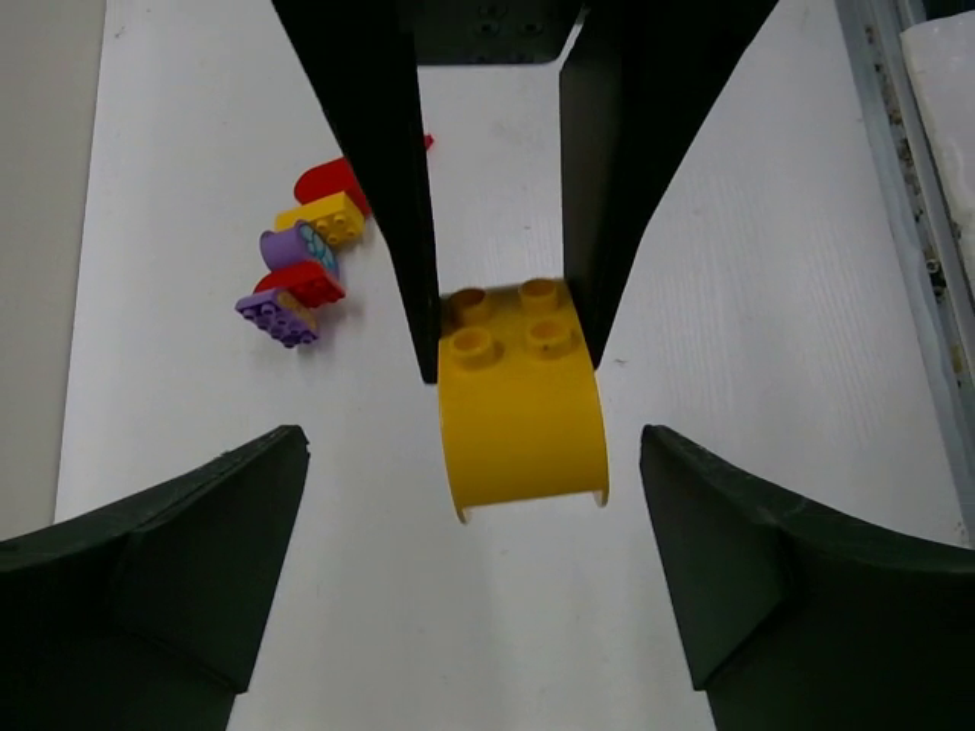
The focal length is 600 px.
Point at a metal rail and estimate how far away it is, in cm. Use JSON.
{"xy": [914, 229], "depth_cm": 37.7}
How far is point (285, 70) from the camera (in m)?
0.565
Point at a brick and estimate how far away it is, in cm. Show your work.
Pixel: (521, 399)
Opposite edges: (439, 407), (598, 388)
Span in the image = √((598 − 439)² + (407 − 388)²) = 160 px
True span ≈ 3.2 cm
Depth = focal length × true span / span in the image = 600 × 3.2 / 160 = 12.0 cm
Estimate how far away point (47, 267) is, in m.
0.561
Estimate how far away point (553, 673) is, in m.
0.385
